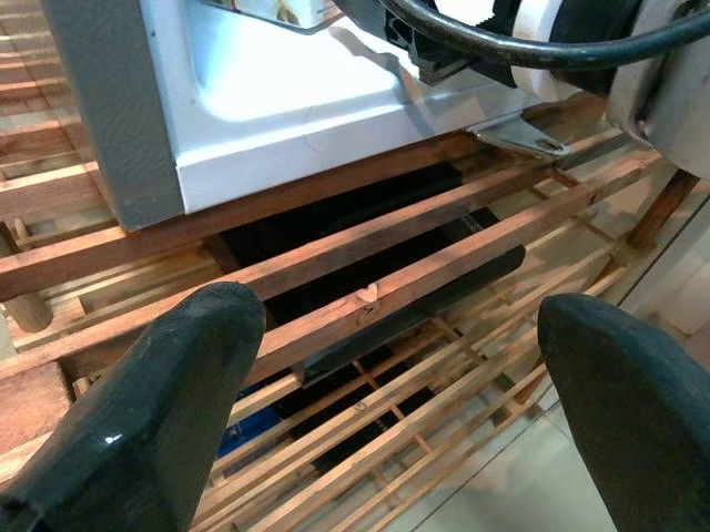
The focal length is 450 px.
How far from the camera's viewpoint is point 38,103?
23.5 centimetres

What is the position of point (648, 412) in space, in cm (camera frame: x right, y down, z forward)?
(4.2, 2.2, 6.5)

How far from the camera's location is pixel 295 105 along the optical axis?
178 millimetres

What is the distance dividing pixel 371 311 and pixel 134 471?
17.2cm

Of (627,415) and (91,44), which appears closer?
(627,415)

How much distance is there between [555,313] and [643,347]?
0.079 ft

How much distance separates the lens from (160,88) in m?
0.142

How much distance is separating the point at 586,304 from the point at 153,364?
0.076 meters

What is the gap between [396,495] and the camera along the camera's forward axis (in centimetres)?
71.8

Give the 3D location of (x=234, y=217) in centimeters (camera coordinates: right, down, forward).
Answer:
(-5.5, -2.0, 20.1)

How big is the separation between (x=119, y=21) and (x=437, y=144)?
6.56 inches

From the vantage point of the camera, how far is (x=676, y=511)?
0.202ft

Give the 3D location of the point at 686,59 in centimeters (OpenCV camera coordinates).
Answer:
(8.9, -5.5, 12.1)

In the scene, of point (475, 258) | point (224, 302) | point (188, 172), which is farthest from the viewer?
point (475, 258)

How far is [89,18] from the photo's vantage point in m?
0.123

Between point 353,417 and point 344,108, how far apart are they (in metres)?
0.228

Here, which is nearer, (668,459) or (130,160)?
(668,459)

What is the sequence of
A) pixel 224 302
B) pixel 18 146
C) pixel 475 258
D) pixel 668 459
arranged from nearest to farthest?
pixel 668 459 < pixel 224 302 < pixel 18 146 < pixel 475 258

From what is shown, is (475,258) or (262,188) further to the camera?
(475,258)

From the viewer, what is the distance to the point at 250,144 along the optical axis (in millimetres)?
173

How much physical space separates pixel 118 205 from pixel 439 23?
125 mm

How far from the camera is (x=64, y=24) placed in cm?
12.3

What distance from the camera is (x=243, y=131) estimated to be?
0.169m
